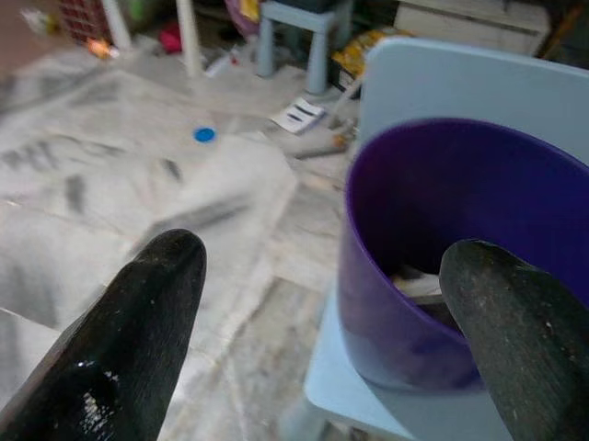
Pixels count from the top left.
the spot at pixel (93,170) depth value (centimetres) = 112.2
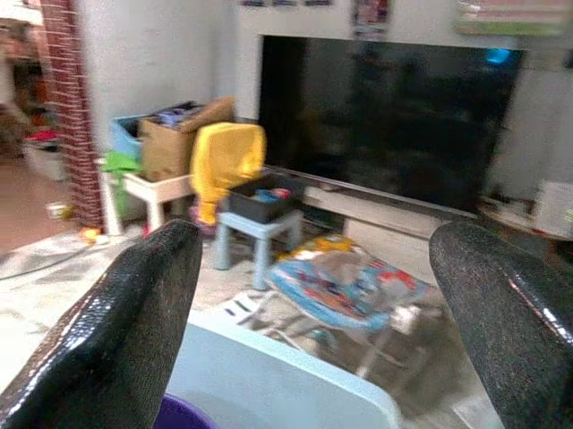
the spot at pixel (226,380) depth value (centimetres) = 44.0
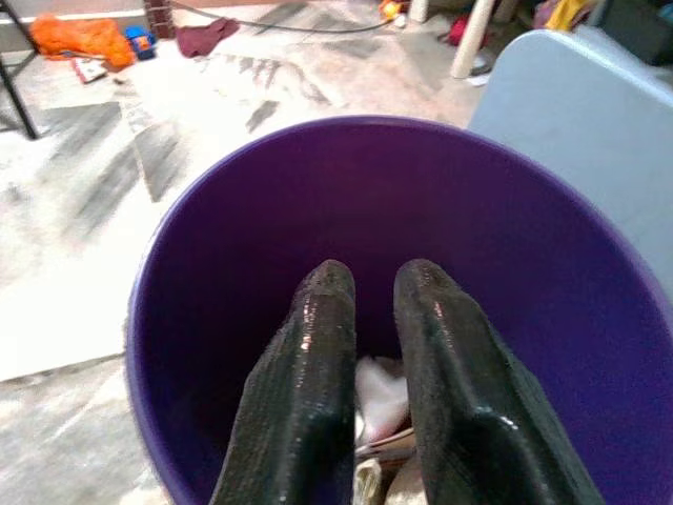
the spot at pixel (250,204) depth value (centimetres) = 28.4
